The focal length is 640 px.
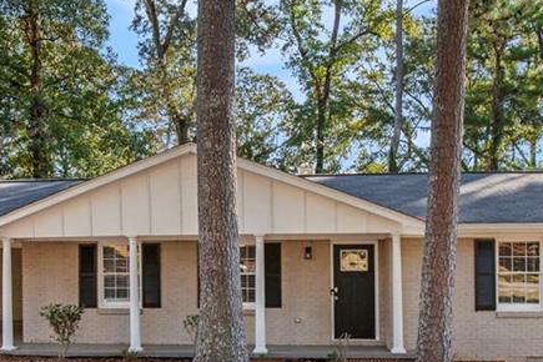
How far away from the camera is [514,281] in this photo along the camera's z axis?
11606 millimetres

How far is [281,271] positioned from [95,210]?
3.73m

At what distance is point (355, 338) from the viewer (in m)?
12.5

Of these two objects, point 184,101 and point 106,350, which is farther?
point 184,101

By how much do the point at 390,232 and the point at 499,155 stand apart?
53.7 ft

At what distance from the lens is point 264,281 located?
470 inches

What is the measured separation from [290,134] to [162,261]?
14260 millimetres

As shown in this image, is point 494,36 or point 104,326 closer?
point 104,326

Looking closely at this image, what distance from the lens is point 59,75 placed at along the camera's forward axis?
2499 cm

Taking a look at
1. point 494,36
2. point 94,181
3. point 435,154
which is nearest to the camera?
point 435,154

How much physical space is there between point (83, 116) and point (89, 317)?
13333 millimetres

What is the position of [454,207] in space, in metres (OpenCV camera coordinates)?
(2.41, 0.37, 8.44)

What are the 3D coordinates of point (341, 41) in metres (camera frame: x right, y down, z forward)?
(2.91, -5.63, 27.58)

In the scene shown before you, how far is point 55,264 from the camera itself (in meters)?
13.1

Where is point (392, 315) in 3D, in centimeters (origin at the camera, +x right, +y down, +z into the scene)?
(221, 246, 1146)

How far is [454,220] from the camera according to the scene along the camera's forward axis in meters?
8.49

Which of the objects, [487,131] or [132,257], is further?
[487,131]

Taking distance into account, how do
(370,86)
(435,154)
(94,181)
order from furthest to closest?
(370,86) → (94,181) → (435,154)

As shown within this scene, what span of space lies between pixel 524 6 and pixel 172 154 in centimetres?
632

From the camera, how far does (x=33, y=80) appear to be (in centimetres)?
2466

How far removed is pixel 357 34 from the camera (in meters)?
27.7

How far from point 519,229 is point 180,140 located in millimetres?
16758

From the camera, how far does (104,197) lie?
11.9m
